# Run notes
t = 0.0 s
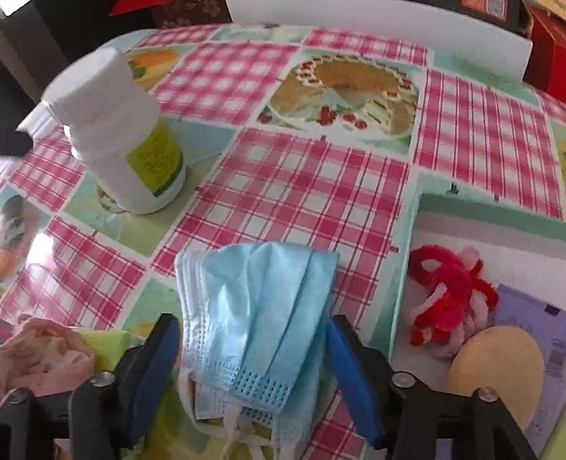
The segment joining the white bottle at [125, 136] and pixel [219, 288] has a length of 9.2 cm.
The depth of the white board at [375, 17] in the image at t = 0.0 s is 28.7 cm.
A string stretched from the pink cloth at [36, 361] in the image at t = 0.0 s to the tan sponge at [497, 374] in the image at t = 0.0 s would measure 19.1 cm.
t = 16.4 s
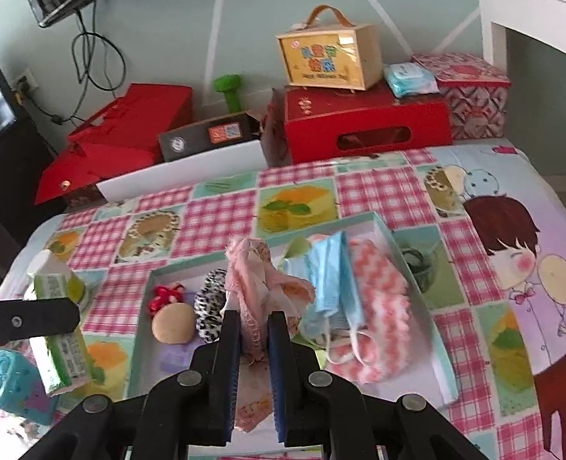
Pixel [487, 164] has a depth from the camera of 39.8 cm.
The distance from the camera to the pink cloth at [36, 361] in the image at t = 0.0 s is 9.2 cm.
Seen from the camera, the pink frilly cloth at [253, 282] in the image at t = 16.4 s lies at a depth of 11.5 cm.
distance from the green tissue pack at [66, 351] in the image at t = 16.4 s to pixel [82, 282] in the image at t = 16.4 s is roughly 34.2 cm
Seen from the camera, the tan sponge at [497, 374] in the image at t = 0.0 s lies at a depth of 8.7 cm.
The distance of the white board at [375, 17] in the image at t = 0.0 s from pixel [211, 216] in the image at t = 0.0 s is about 30.7 cm.
